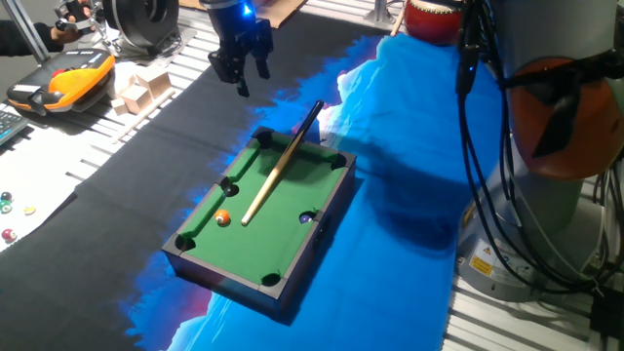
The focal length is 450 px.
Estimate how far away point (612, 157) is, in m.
0.474
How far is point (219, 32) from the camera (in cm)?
72.8
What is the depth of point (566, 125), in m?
0.472
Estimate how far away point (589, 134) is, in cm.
46.6
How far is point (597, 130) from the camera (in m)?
0.463
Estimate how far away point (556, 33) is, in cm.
45.2
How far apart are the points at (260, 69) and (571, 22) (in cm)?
53.4
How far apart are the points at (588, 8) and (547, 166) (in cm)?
16.6
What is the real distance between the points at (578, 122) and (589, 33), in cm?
8.8
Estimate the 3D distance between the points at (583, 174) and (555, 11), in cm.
17.5
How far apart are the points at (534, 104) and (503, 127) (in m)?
0.066
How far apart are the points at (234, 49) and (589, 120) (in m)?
0.528
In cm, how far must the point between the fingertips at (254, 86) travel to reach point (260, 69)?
3.4
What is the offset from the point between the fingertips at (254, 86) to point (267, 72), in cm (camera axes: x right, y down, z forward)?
2.3, -2.6, 0.1
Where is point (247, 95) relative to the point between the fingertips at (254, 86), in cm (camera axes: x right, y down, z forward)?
-1.1, 2.1, -2.6
